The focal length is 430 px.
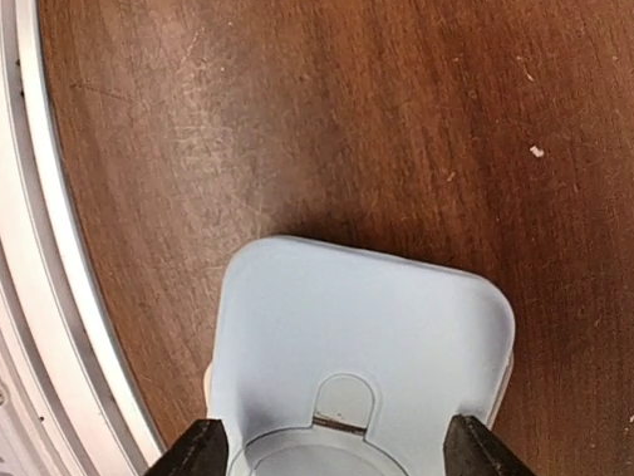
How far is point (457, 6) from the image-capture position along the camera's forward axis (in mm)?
114

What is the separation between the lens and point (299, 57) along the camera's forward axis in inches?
4.73

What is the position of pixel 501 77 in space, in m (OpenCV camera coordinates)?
(0.057, -0.049, 0.117)

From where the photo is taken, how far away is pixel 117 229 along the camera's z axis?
0.436 feet

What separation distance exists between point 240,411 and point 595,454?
147 millimetres

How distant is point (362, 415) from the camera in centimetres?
10.0

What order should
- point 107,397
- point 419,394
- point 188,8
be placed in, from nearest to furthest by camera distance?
point 419,394 → point 188,8 → point 107,397

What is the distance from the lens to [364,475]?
10.3cm

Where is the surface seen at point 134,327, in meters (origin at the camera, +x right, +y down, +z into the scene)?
(-0.064, 0.032, 0.138)

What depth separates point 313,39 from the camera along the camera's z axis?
119 millimetres

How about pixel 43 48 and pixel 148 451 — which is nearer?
pixel 43 48

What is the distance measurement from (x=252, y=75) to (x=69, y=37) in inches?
2.88

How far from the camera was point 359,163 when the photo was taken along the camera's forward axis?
12.4 cm

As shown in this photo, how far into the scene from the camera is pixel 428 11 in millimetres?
115

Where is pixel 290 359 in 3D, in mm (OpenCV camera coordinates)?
(-7, 30, 102)

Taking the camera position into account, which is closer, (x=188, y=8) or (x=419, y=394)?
(x=419, y=394)

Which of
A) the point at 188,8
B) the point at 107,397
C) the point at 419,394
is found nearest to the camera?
the point at 419,394

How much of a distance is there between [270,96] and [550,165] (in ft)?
0.297

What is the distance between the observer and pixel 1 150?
0.427ft

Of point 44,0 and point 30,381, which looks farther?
point 30,381

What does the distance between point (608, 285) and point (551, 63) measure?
7.9cm
